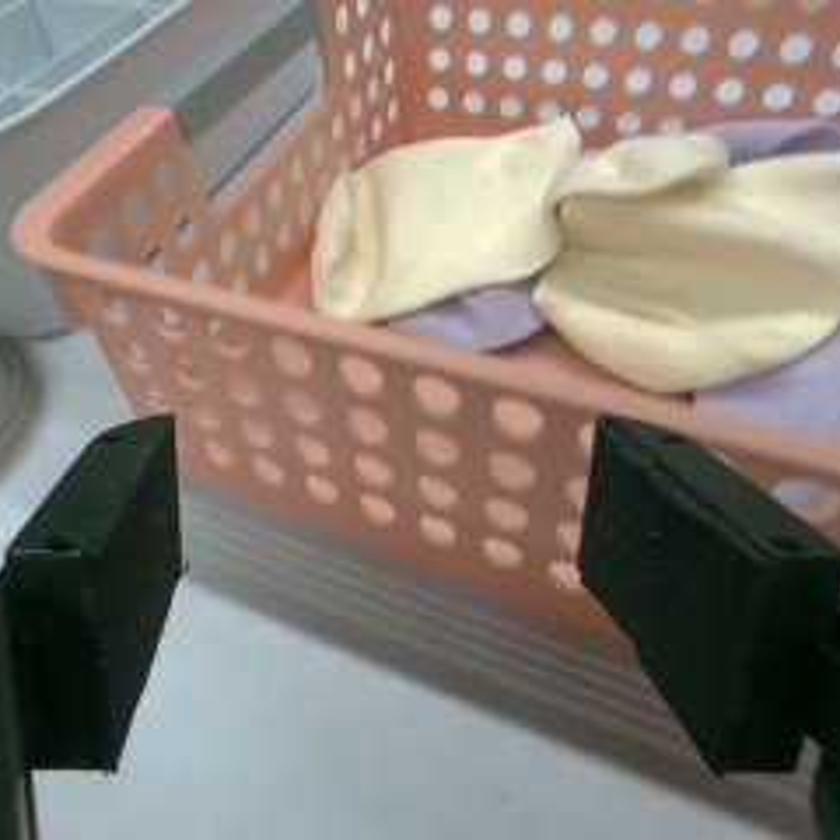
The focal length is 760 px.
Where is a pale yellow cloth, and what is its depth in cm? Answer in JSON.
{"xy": [701, 278], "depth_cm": 21.8}
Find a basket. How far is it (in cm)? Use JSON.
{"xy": [404, 439], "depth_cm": 15.3}
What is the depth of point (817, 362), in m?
0.201
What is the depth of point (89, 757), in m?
0.073
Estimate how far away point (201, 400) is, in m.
0.179
